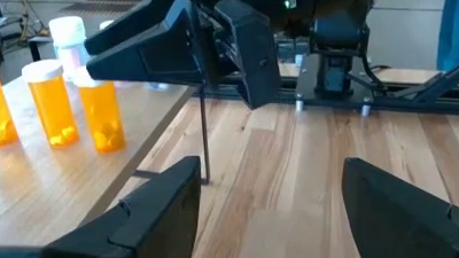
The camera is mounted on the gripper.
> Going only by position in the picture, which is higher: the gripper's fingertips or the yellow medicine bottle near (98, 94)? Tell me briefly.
In the picture, the yellow medicine bottle near (98, 94) appears higher than the gripper's fingertips.
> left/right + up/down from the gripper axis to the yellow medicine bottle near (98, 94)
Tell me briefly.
It's 4.4 inches left and 0.8 inches down.
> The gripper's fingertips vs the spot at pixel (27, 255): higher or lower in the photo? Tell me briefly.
In the photo, the gripper's fingertips appear higher than the spot at pixel (27, 255).
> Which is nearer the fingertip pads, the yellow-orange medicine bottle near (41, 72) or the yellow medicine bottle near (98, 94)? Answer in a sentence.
Among the yellow-orange medicine bottle near (41, 72) and the yellow medicine bottle near (98, 94), the end effector's fingertips are closer to the yellow medicine bottle.
